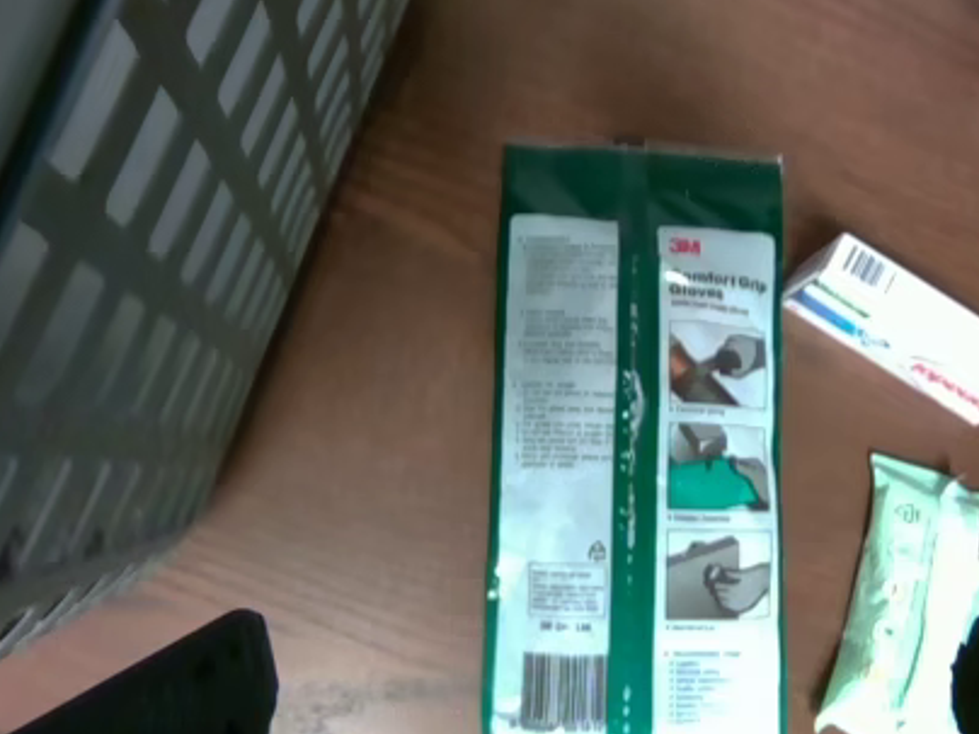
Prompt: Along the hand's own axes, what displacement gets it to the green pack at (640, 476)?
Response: 1.5 cm to the right, then 12.1 cm down, then 22.6 cm forward.

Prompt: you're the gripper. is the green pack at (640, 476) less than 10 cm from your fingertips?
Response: No.

